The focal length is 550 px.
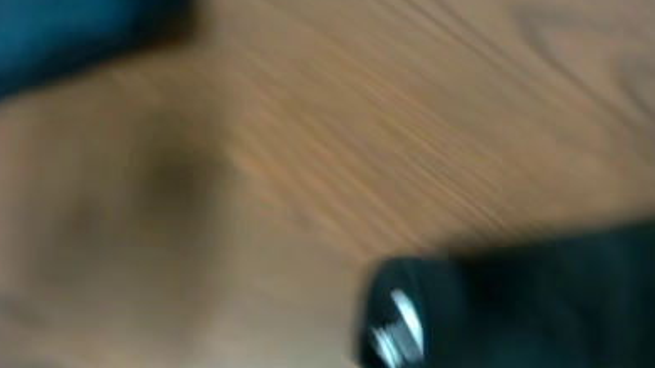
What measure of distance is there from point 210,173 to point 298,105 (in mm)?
90

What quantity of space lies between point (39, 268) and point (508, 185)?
0.372 meters

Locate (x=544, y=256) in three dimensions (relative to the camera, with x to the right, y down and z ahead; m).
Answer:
(0.149, 0.049, 0.356)

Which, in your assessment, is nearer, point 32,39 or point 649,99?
point 649,99

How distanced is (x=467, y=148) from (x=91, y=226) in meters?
0.305

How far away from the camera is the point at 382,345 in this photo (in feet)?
1.158

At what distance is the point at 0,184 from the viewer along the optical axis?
1.643ft

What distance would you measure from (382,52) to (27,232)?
1.071 feet

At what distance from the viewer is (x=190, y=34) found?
516 millimetres

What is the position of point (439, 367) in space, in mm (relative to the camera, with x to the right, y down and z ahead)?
(73, 120, 343)

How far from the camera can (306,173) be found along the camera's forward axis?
1.408ft

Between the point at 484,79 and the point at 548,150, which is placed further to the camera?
the point at 484,79

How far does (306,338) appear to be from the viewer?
0.377 meters

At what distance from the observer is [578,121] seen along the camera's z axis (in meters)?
0.389

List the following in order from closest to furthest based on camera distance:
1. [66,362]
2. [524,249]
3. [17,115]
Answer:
1. [524,249]
2. [66,362]
3. [17,115]

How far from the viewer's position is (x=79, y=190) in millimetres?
477

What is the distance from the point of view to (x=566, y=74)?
40.6cm

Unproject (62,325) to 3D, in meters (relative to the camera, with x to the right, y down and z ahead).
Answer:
(-0.199, 0.108, 0.431)

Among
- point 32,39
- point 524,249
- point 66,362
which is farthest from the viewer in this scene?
point 32,39

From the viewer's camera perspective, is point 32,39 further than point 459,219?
Yes

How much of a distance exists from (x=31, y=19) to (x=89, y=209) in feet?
0.510

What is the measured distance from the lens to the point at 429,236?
38.4cm

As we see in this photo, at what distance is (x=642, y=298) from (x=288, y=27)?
14.02 inches
